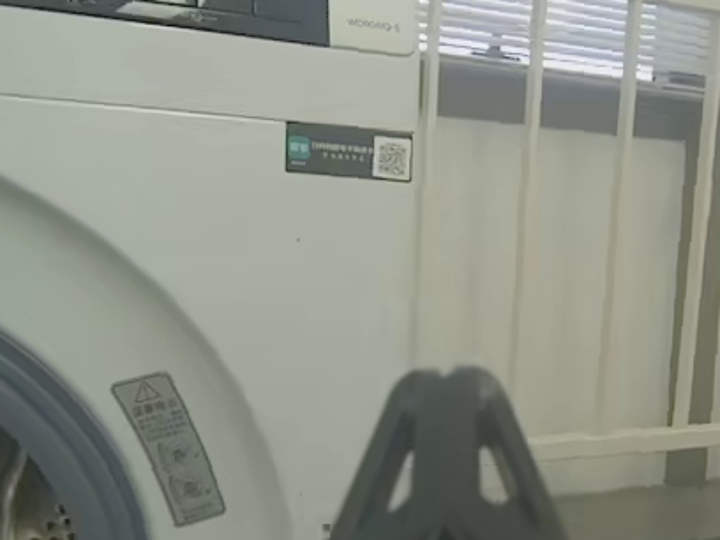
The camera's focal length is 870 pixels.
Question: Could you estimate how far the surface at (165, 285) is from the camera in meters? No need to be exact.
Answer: 0.41 m

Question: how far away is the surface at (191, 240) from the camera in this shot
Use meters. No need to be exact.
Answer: 0.41 m

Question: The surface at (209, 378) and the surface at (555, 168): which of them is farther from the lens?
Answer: the surface at (555, 168)

